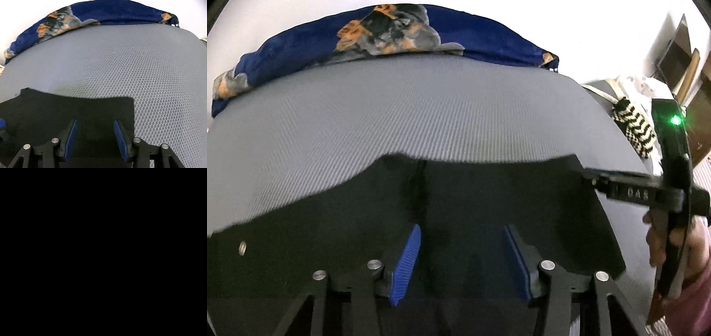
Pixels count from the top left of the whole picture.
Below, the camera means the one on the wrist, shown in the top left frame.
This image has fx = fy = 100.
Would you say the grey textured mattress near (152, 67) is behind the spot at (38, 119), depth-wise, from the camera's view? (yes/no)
yes
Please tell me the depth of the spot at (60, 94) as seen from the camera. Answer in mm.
approximately 205 mm
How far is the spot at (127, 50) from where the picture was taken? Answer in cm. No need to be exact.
approximately 25 cm
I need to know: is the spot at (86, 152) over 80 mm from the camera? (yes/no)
yes
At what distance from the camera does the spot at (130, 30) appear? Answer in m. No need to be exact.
approximately 0.30 m
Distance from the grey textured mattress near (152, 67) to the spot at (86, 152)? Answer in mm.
approximately 214 mm
